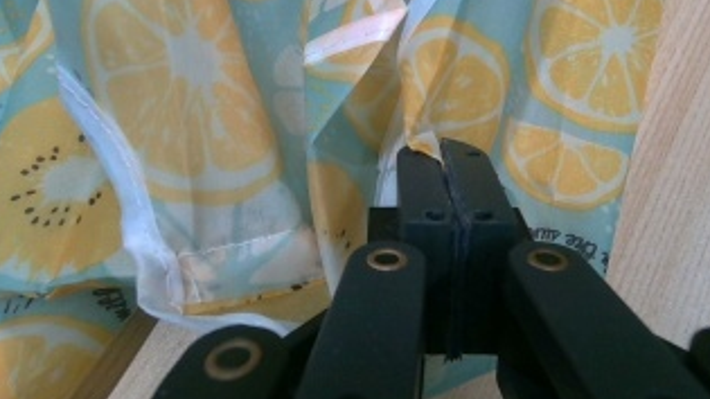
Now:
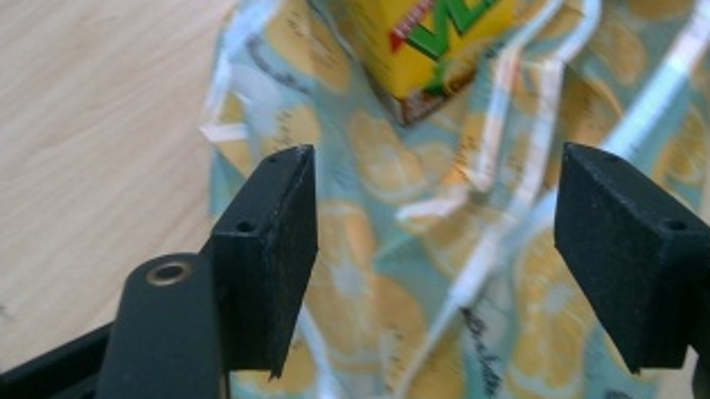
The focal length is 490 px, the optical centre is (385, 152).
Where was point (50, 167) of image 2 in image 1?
out of view
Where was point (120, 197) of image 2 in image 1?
out of view
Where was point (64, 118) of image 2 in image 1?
out of view
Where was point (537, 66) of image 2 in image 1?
out of view
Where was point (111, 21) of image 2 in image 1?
out of view
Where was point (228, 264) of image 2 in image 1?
on the gripper
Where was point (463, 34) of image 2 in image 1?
out of view
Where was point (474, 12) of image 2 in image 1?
out of view
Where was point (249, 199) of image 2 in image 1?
on the gripper
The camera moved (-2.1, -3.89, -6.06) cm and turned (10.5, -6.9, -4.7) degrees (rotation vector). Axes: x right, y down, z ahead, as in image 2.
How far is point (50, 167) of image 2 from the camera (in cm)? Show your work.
Same point in image 1: out of view, so can't triangulate
Depth by eye ≈ 26.2 cm
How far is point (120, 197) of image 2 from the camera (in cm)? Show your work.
Same point in image 1: out of view, so can't triangulate
Depth by eye ≈ 24.6 cm
